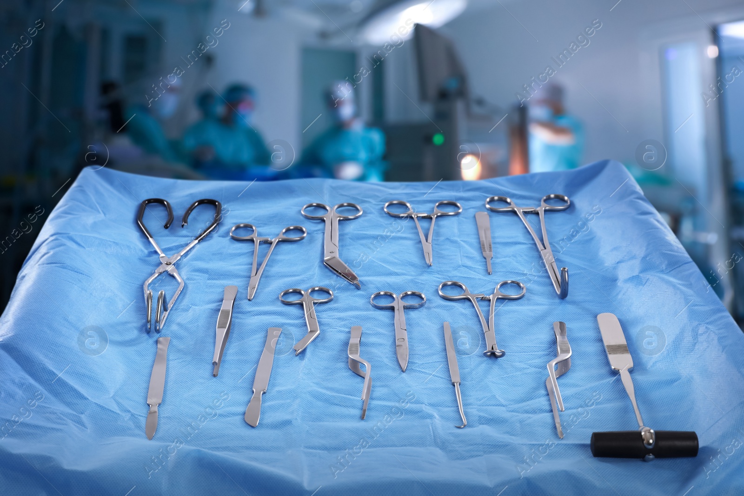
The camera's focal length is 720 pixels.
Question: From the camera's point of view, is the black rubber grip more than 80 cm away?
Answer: no

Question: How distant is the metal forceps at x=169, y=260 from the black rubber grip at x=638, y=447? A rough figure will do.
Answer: Looks like 53 cm.

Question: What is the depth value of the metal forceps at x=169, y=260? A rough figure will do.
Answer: Roughly 84 cm.

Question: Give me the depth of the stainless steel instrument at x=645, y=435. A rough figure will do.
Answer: 63 cm.

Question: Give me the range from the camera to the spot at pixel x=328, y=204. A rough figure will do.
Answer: Depth: 94 cm.

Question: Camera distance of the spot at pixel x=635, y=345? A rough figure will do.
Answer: Depth: 74 cm.

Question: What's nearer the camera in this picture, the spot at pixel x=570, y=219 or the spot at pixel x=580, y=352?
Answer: Closer: the spot at pixel x=580, y=352

